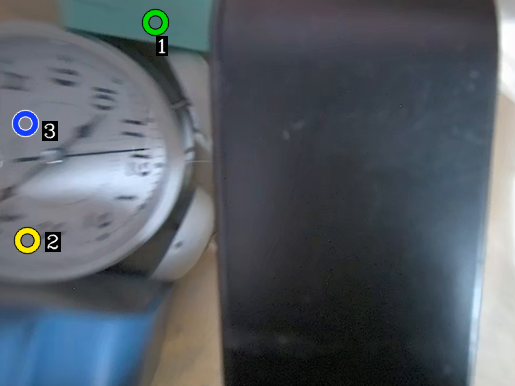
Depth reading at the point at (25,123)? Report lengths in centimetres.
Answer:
18.4 centimeters, roughly.
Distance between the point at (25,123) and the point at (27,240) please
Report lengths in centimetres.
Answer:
Close to 4.8 centimeters.
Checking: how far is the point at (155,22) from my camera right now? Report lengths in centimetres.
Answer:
Looks like 17.3 centimeters.
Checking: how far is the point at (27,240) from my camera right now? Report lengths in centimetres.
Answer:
19.2 centimeters from the camera.
